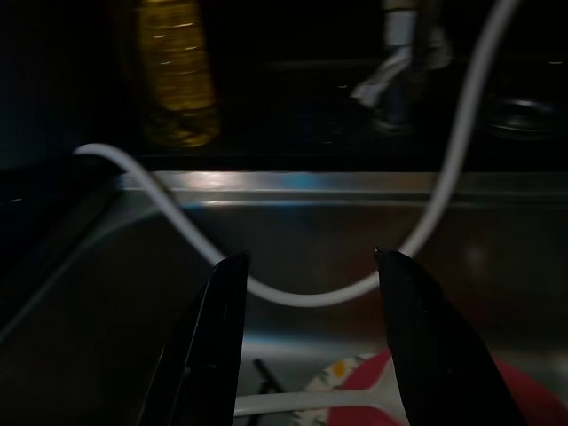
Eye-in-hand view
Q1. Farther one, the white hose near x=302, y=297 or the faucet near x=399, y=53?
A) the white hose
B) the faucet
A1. A

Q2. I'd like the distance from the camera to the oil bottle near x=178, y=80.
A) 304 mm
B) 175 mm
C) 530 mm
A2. A

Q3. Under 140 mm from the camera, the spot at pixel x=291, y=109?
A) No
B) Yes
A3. A

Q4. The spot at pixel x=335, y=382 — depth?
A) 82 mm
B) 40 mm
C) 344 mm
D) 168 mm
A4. C

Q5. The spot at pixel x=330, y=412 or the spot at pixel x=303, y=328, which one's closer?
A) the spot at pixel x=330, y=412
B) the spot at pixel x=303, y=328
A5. A

